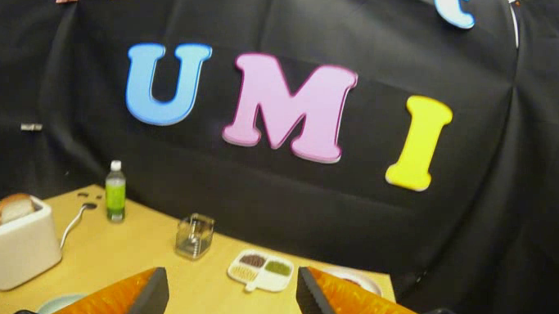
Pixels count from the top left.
**From this vantage point, how far off is the spot at (283, 102)? Roughly is fine.**
76 centimeters

**From this vantage point, how far off is the spot at (189, 96)? Roughly is fine.**
79 centimeters

**From this vantage point, how far off is the spot at (29, 237)? Roughly is fine.**
33 centimeters

**From this vantage point, how far off is the spot at (127, 186)? Roughly is fine.**
88 centimeters

**From this vantage point, how far off is the spot at (41, 311)? Roughly is fine.**
23 centimeters

